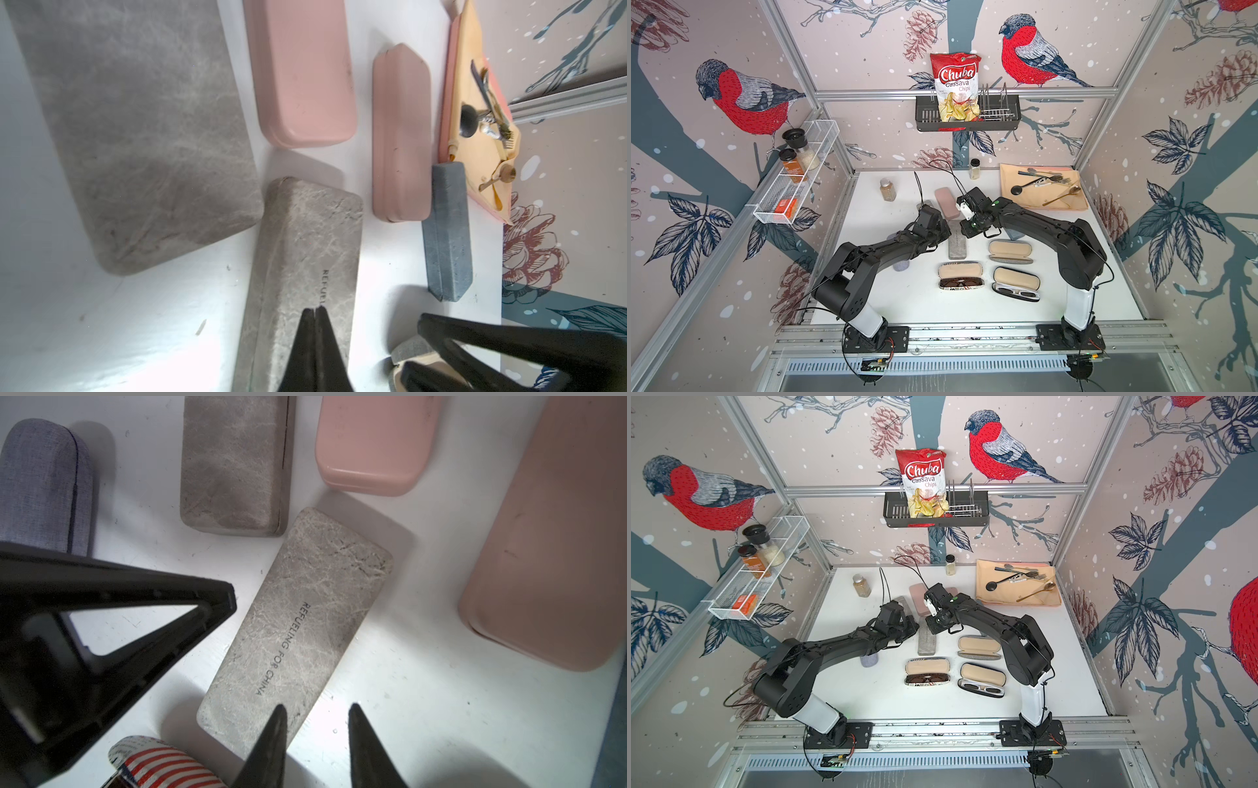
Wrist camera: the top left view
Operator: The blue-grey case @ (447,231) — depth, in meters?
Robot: about 0.264 m
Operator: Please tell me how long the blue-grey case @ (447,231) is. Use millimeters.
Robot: about 158 mm
